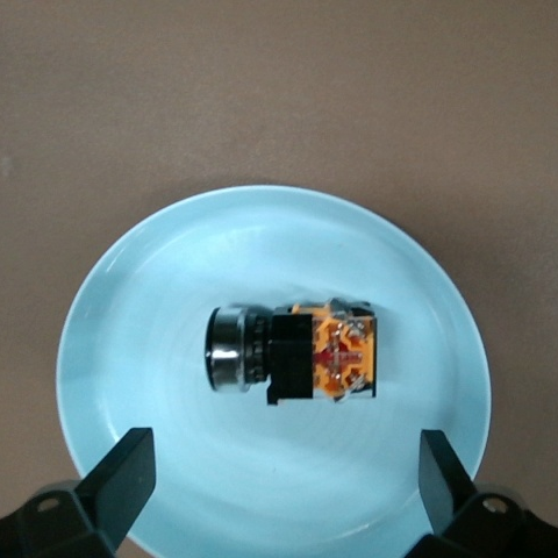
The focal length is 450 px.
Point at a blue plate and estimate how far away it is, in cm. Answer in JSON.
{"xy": [294, 477], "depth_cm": 21.1}
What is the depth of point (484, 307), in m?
0.195
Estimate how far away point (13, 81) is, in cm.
19.1
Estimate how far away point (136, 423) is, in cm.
20.9
